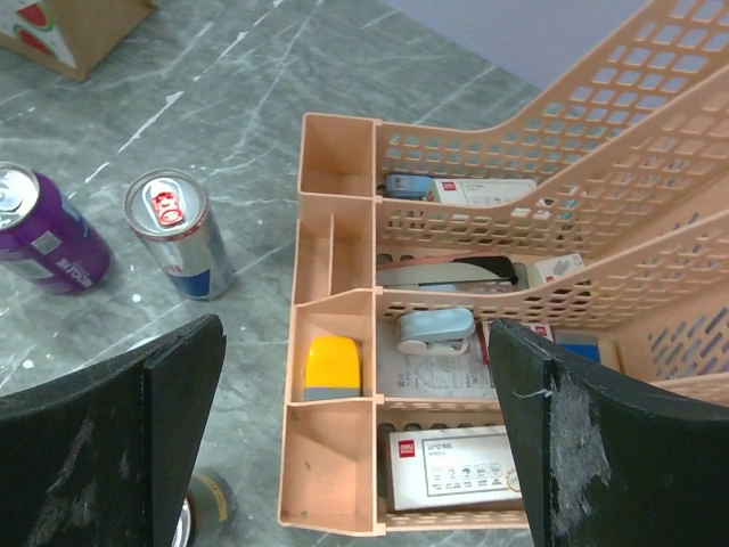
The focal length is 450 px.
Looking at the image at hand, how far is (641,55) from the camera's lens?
333 millimetres

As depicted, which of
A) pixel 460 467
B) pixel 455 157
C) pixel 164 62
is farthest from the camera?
pixel 164 62

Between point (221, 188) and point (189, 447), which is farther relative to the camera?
point (221, 188)

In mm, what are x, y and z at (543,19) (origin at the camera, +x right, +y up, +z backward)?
(195, 286, -507)

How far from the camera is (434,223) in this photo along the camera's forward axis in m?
0.405

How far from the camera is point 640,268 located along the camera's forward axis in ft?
0.977

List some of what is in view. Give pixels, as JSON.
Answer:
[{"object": "orange mesh desk organizer", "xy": [340, 148]}]

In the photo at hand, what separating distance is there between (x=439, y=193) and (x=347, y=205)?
0.344ft

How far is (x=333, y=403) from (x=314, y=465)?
7.4 cm

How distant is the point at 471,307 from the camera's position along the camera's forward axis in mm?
376

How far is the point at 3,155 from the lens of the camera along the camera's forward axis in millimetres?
427

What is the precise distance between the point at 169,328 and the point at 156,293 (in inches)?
1.40

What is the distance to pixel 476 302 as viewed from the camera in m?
0.364

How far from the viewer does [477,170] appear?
1.525ft

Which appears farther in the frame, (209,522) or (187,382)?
(209,522)

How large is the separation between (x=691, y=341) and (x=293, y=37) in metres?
0.525

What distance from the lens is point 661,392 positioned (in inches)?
3.34

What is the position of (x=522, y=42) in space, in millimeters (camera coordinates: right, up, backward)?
(182, 277, -541)
